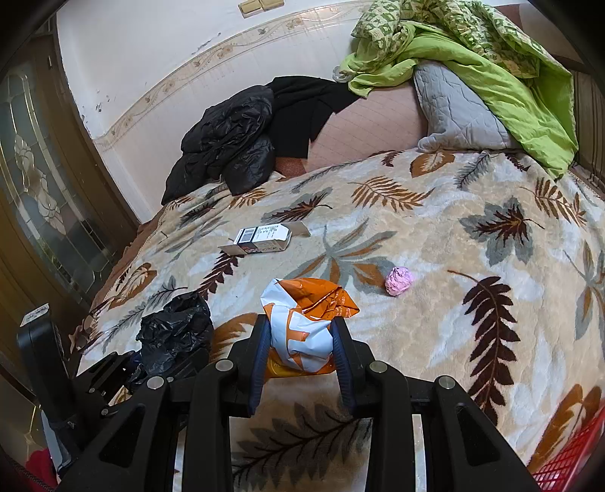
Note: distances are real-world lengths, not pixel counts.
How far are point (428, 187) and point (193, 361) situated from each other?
1.416ft

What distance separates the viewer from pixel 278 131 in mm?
612

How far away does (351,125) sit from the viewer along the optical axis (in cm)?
56.7

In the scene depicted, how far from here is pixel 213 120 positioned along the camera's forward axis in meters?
0.617

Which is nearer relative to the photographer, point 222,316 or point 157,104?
point 222,316

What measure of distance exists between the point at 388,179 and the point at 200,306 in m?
0.411

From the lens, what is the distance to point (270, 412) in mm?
172

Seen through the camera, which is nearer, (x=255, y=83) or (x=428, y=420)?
(x=428, y=420)

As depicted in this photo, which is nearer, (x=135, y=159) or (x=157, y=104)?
(x=157, y=104)

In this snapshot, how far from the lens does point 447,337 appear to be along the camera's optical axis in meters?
0.167

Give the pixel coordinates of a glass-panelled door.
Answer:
(33, 189)

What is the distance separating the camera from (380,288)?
0.798ft

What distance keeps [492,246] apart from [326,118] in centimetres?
55.9

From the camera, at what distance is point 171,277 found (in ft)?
1.267

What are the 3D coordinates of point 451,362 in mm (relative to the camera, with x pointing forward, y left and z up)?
(148, -127, -84)

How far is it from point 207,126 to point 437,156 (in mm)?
687

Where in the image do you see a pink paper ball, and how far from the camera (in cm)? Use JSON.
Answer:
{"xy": [400, 281], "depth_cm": 22.0}

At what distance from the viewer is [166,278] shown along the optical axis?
39.0cm

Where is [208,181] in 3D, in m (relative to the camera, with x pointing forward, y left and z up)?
(0.697, 0.298, 0.265)
